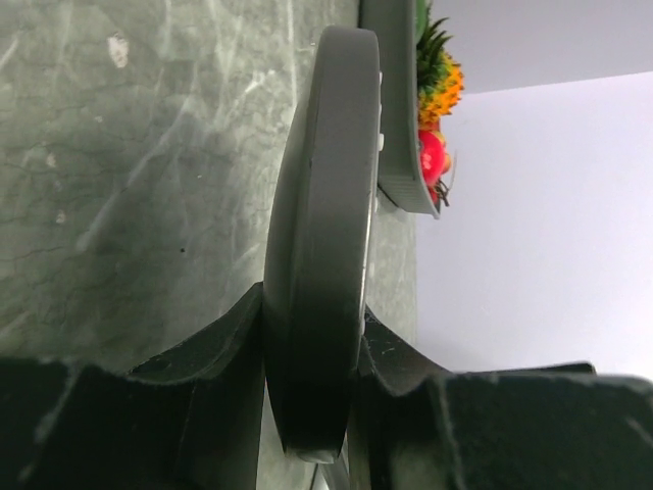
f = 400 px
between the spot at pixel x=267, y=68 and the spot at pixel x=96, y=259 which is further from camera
The spot at pixel x=267, y=68 is farther.
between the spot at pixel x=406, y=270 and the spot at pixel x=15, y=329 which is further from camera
The spot at pixel x=406, y=270 is farther.
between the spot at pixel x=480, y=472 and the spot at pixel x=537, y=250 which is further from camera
The spot at pixel x=537, y=250 is farther.
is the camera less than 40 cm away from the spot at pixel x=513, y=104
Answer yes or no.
no
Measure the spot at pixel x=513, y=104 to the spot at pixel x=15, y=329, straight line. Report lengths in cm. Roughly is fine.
That's roughly 95 cm.
